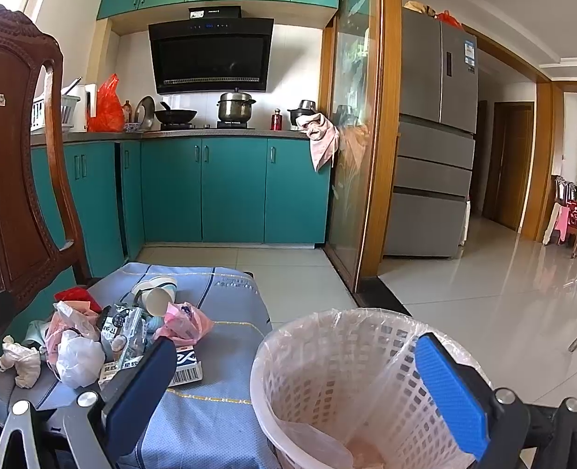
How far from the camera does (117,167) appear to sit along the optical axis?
130.8cm

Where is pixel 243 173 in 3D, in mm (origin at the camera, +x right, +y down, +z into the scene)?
(-286, -386, 1767)

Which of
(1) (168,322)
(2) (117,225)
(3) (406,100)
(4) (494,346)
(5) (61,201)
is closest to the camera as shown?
(1) (168,322)

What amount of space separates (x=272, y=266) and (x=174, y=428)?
4.804ft

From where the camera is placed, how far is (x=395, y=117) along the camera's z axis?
53.08 inches

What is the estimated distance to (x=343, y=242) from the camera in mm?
1617

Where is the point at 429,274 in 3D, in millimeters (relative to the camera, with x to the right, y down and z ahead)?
(935, 251, 1724)

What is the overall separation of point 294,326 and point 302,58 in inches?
91.51

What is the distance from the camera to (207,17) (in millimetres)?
1553

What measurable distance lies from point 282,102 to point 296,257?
49.02 inches

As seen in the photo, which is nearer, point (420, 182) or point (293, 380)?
point (293, 380)

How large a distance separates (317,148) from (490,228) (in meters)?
3.051

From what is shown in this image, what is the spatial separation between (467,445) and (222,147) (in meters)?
1.813

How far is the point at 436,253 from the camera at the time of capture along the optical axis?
1.933 meters

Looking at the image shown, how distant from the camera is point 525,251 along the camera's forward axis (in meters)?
2.425

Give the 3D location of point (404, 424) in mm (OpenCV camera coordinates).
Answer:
(180, 293, 347)

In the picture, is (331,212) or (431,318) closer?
(431,318)

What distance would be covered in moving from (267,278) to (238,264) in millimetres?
235

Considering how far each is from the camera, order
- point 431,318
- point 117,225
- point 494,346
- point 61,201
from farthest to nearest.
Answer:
point 117,225, point 431,318, point 494,346, point 61,201

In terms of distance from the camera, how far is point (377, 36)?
1066mm

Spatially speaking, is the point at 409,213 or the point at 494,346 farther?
the point at 409,213

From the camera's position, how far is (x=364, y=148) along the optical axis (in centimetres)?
132.5

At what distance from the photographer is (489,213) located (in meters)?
3.925
